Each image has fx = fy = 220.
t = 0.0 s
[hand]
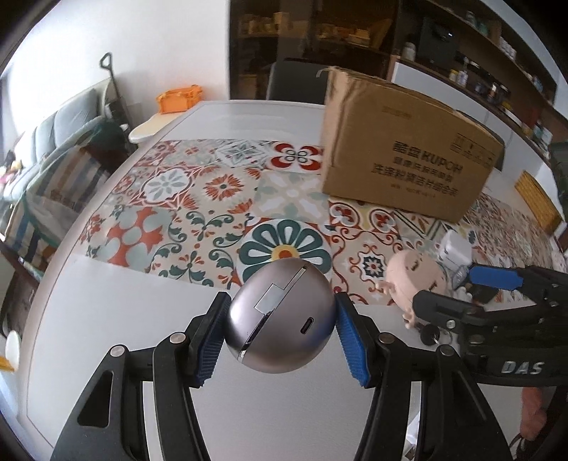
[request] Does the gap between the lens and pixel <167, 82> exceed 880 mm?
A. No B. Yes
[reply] B
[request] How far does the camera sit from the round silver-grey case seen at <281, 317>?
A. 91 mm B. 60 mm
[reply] A
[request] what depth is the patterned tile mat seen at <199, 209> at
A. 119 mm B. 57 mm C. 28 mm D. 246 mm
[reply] D
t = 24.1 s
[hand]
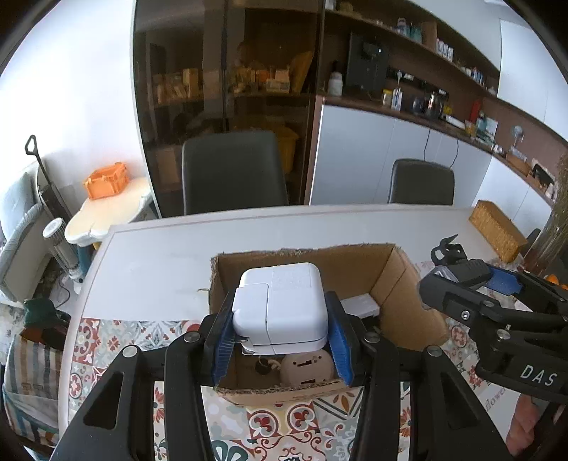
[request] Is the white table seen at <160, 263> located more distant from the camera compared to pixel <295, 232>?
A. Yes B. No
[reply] B
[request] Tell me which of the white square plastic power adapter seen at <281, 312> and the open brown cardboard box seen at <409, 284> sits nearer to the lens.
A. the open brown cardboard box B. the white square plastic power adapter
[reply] B
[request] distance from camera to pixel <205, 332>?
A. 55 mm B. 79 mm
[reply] B
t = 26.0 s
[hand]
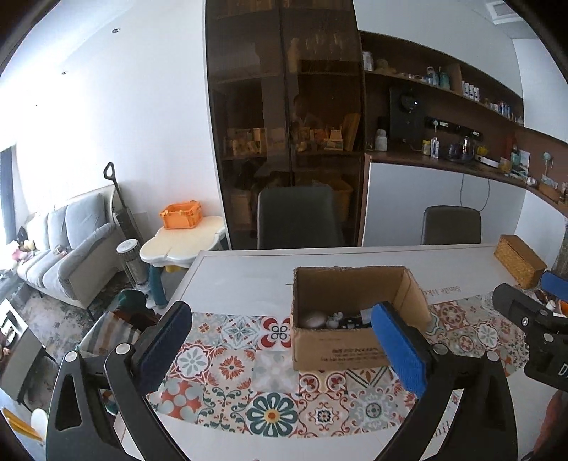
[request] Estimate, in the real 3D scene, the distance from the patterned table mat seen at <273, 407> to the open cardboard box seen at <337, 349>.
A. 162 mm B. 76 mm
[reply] A
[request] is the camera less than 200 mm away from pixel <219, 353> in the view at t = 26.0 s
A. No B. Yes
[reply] A
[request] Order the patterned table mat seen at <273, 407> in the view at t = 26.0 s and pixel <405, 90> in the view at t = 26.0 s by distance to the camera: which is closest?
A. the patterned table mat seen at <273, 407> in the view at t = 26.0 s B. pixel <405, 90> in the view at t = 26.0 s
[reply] A
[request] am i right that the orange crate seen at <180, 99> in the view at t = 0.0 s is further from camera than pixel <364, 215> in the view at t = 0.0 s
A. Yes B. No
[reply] A
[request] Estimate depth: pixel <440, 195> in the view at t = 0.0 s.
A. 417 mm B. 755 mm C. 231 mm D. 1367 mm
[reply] C
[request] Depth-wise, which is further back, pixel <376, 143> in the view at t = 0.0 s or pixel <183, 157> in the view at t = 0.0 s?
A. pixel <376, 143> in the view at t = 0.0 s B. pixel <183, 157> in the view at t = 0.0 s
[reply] B
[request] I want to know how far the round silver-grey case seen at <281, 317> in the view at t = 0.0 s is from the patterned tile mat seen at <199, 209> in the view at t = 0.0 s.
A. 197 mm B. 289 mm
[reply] A
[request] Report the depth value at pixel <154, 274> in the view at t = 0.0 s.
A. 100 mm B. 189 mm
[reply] B
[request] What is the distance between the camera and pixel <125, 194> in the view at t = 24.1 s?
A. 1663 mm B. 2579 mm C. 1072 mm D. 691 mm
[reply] C
